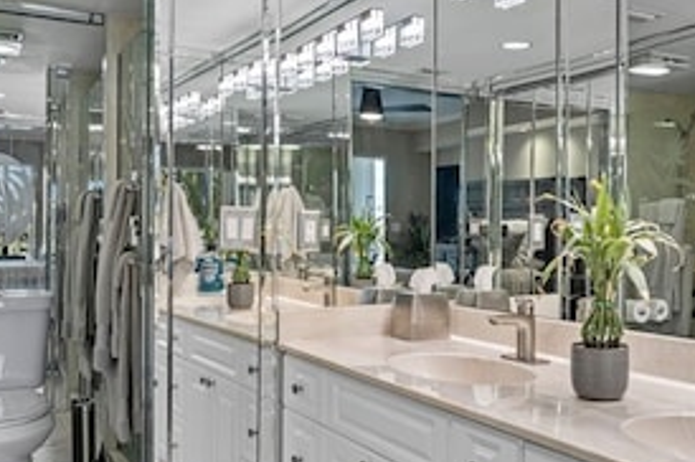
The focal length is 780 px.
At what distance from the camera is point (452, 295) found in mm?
2983

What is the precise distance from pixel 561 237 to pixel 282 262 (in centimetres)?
104

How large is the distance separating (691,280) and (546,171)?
0.69m

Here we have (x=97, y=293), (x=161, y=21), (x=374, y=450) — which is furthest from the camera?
(x=97, y=293)

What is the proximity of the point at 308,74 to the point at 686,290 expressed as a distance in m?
1.65

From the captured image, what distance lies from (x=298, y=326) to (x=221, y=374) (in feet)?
1.07

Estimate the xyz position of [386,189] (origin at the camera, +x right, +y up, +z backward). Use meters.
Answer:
(0.17, 0.16, -3.05)

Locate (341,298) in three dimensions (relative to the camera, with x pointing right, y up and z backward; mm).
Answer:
(-9, -264, -3092)

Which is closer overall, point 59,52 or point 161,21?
point 161,21

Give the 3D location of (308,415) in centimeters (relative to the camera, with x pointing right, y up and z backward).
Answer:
(-11, -61, -261)

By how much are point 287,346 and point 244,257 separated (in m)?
0.38

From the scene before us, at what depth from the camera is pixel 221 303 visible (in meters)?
2.89

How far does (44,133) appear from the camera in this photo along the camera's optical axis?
5605 millimetres

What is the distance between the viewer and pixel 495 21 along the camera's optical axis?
284 centimetres

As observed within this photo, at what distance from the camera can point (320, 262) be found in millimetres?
3081

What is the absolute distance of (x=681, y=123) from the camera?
209 cm

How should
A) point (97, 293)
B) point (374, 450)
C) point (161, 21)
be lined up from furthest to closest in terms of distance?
point (97, 293), point (161, 21), point (374, 450)

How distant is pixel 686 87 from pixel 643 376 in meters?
0.83

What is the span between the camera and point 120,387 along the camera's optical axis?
3412 millimetres

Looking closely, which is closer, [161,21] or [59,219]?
[161,21]

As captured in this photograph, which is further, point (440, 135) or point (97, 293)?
point (97, 293)

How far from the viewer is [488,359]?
2.50m

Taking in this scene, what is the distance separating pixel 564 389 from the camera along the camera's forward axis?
2.02m
